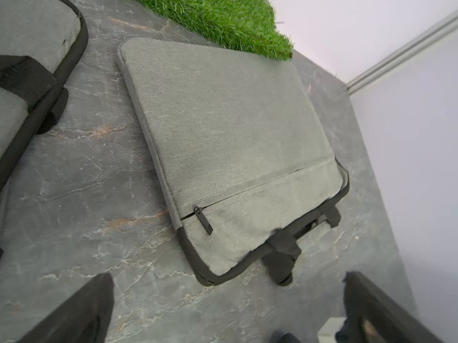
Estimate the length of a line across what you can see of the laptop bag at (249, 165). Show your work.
Actual size ~ 35.6 cm
Opposite edges: (209, 46), (289, 284)
Size in pixels = sqrt((289 - 209)**2 + (284 - 46)**2) = 251 px
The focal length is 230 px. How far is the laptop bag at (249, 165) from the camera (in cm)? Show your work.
Depth = focal length * actual size / size in pixels = 230 * 35.6 / 251 = 32.6 cm
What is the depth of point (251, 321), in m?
0.289
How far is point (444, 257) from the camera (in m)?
0.550
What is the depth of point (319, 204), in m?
0.396
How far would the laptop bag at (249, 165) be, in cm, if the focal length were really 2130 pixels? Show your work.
Depth = focal length * actual size / size in pixels = 2130 * 35.6 / 251 = 302.1 cm
